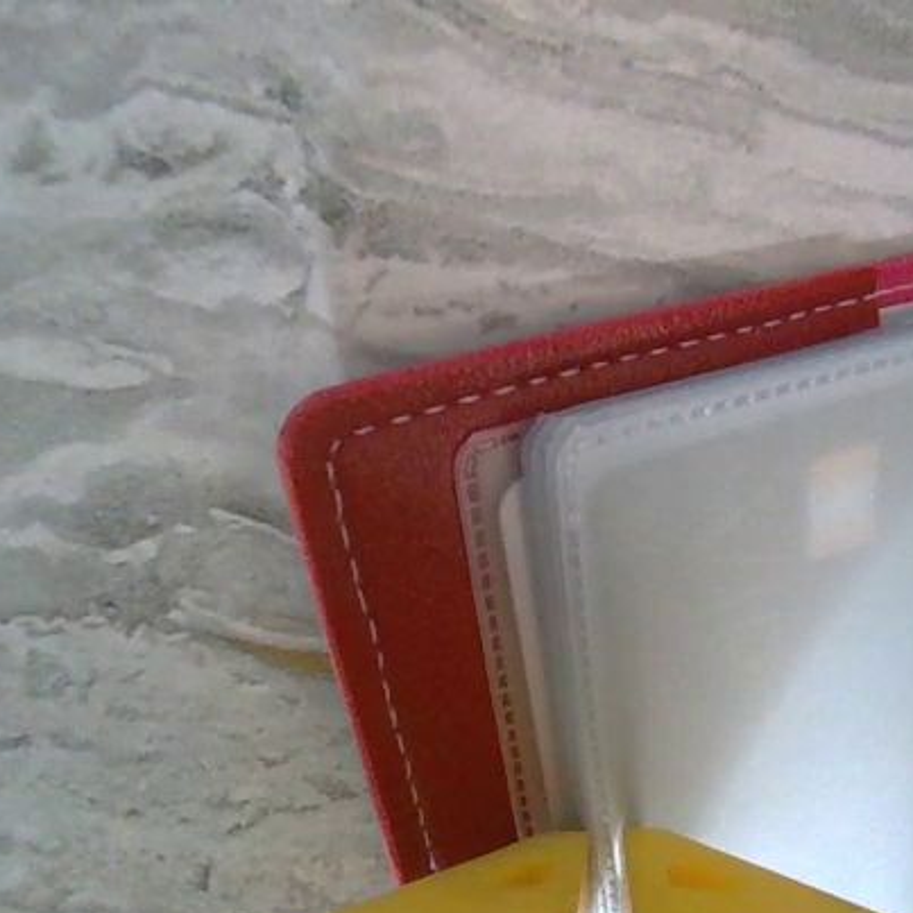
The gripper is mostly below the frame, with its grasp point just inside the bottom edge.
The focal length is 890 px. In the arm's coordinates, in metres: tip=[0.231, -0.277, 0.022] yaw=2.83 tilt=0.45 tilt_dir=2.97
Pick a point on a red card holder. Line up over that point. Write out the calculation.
Red card holder: pixel (370, 447)
Spot straight below the gripper: (565, 821)
Error right in the image ≈ -0.019 m
Error up in the image ≈ 0.049 m
Image right, in the arm's axes = (cos(yaw), sin(yaw)) = (cos(2.83), sin(2.83)) = (-0.952, 0.307)
Image up, in the arm's axes = (-sin(yaw), cos(yaw)) = (-0.307, -0.952)
Move = error right · image right + error up · image up = -0.019 · (-0.952, 0.307) + 0.049 · (-0.307, -0.952) = (0.003, -0.052) m
Goal = tip + move = (0.231, -0.277) + (0.003, -0.052) = (0.234, -0.329) m
Length of the move = √(0.003² + (-0.052)²) = 0.052 m
Lined up to begin with (within 0.02 m)? 0.052 ≥ 0.02, so no
